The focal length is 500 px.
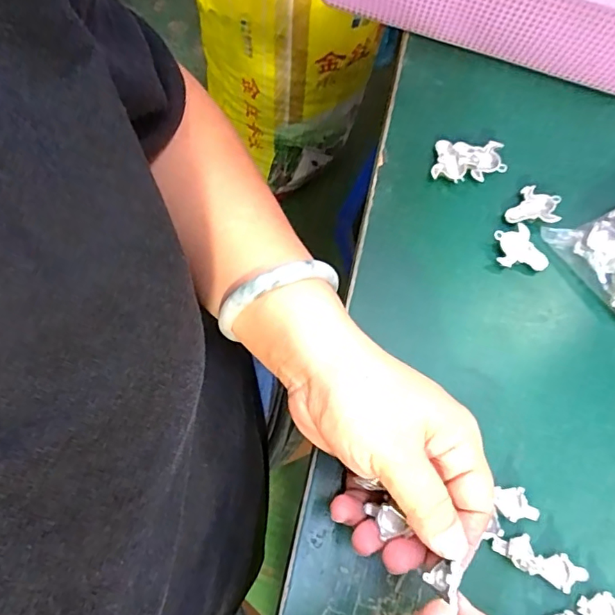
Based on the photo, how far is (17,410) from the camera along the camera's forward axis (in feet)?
0.448

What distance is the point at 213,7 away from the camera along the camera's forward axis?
804 mm

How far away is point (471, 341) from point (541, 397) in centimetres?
5.1

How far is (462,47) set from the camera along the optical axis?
0.391 m

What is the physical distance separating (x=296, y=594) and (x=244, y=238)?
186mm

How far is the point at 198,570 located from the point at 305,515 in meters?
0.063

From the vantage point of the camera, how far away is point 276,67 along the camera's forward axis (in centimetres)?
86.5

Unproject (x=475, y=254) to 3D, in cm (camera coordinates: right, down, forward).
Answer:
(10.5, -3.2, 33.1)

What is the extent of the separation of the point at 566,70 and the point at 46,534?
0.423 m

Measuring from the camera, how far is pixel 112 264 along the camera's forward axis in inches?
6.47

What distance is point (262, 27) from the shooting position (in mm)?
811

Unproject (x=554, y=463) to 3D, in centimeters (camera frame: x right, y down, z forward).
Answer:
(13.9, 9.0, 29.1)

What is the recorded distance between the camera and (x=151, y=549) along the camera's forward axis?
0.184m

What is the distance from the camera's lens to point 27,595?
133 mm

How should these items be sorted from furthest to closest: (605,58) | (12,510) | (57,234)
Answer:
(605,58), (57,234), (12,510)

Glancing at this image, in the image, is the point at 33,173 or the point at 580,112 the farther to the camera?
the point at 580,112

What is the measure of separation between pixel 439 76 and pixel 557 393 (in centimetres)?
23.8

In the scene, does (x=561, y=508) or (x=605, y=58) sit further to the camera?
(x=605, y=58)

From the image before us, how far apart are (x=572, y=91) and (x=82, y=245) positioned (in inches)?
14.85

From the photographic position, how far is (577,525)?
0.278 meters

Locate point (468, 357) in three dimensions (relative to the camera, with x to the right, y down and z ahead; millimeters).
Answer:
(96, 31, 309)

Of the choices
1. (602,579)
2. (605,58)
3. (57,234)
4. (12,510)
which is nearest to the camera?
(12,510)

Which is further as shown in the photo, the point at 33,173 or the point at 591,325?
the point at 591,325
